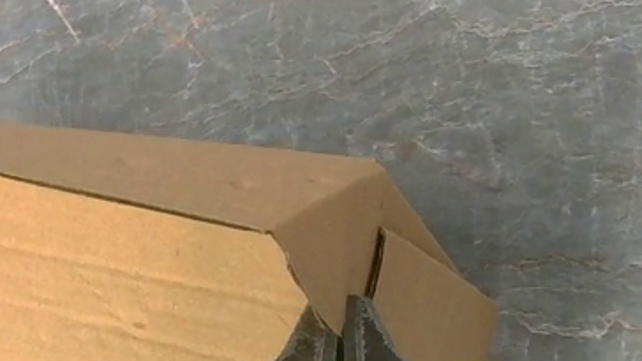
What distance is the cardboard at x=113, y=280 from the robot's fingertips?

About 6.4 cm

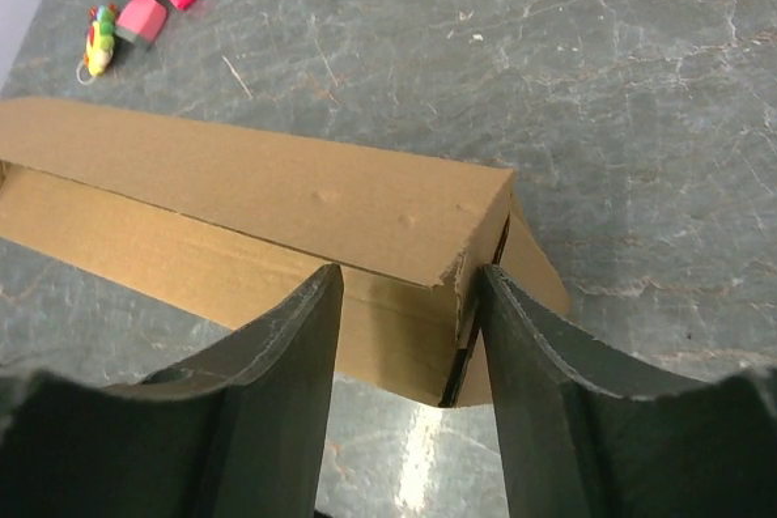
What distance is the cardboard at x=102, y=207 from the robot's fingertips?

About 15.5 cm

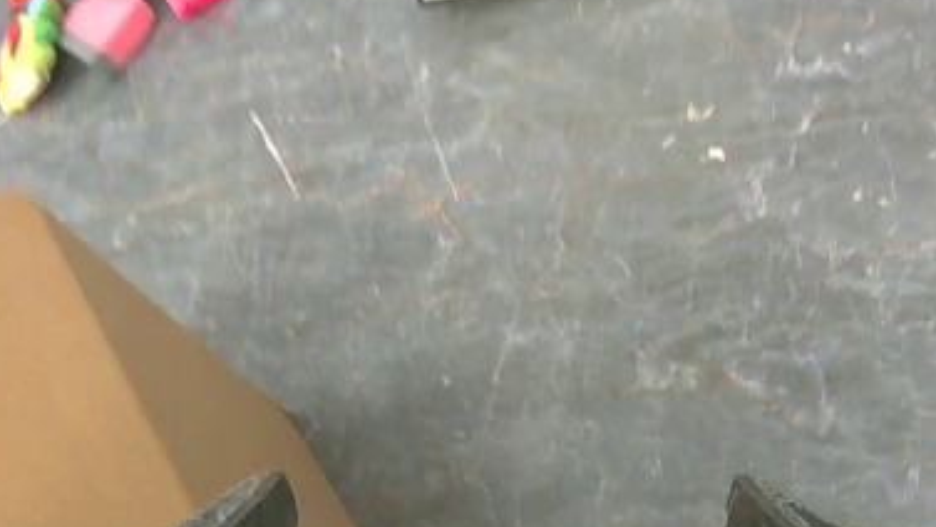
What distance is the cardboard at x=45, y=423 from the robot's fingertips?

About 15.7 cm

